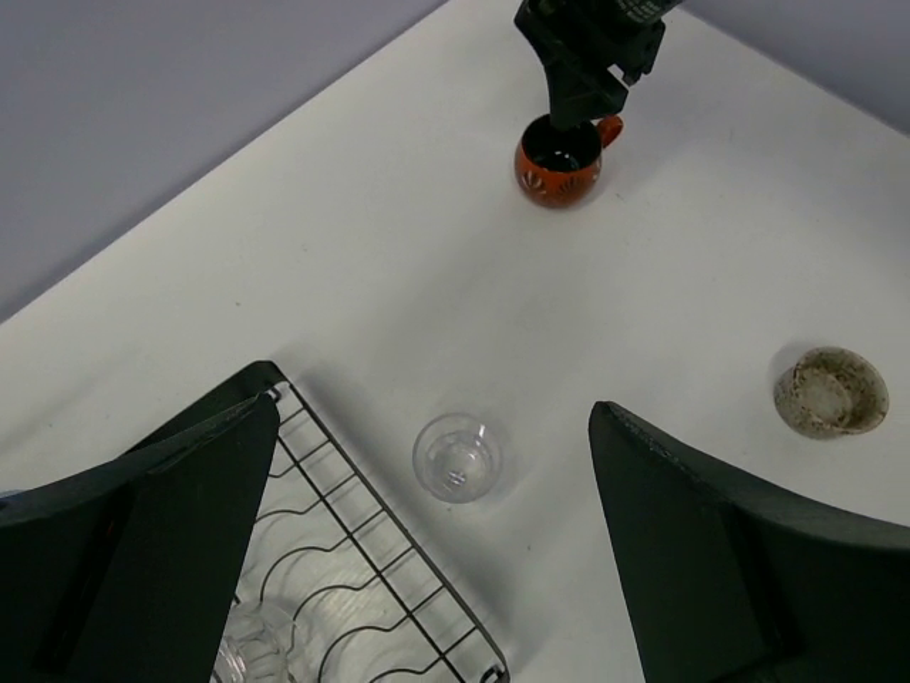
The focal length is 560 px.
Operator: If we only count the gripper's forward direction, how far is the dish rack near (333, 558) from the fingertips in centimetres? A rough figure will do. Use a full sentence.
Robot: The along-axis distance from the fingertips to the dish rack near (333, 558) works out to 6 cm.
Operator: Is the dish rack near (333, 558) positioned to the left or right of the gripper in this frame? Use a full sentence.
Robot: The lateral correction needed for the dish rack near (333, 558) is to the left.
